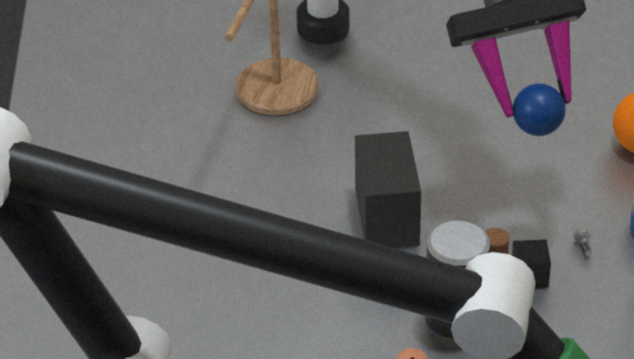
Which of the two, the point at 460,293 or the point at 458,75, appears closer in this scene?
the point at 460,293

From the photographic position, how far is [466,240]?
1868 mm

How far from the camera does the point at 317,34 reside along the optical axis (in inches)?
90.51

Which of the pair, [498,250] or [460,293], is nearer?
[460,293]

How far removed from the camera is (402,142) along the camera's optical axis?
2.041m

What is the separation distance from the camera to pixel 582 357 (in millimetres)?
1609

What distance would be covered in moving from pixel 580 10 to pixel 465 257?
0.968 ft

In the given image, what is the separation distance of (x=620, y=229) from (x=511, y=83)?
0.286 metres

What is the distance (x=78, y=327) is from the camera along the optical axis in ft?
5.350

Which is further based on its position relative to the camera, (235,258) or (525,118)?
(525,118)

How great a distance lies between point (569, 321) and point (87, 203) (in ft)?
2.097

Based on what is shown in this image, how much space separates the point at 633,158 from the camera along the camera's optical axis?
7.018 ft

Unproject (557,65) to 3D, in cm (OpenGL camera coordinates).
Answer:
(25.7, 12.2, -191.2)

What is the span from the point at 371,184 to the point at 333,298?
0.134 meters

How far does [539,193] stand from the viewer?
2098mm

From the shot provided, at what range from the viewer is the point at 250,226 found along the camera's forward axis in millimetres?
1557

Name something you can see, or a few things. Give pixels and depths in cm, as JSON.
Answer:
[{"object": "cube", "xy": [534, 259], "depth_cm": 196.5}, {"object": "bolt", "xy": [583, 239], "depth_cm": 202.0}]

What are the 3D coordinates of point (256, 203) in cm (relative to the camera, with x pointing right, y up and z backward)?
(-7.1, -2.8, -209.6)
